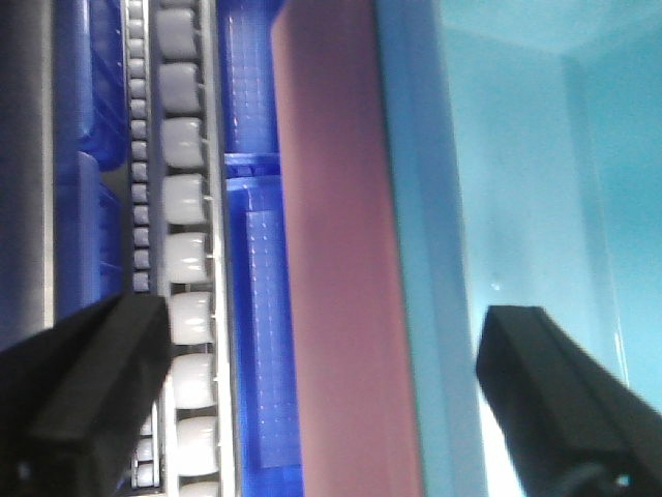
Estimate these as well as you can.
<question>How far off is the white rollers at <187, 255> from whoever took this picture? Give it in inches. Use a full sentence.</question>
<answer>The range from the camera to the white rollers at <187, 255> is 11.3 inches.</answer>
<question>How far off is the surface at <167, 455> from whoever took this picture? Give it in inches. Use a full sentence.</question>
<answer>The range from the camera to the surface at <167, 455> is 12.0 inches.</answer>
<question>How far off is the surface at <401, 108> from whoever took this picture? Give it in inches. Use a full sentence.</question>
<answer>The range from the camera to the surface at <401, 108> is 6.5 inches.</answer>
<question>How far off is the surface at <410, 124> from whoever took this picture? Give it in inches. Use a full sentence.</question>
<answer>The range from the camera to the surface at <410, 124> is 6.3 inches.</answer>
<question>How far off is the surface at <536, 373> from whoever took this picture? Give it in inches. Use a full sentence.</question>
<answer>The range from the camera to the surface at <536, 373> is 3.6 inches.</answer>
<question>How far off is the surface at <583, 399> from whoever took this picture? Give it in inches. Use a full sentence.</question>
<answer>The range from the camera to the surface at <583, 399> is 3.3 inches.</answer>
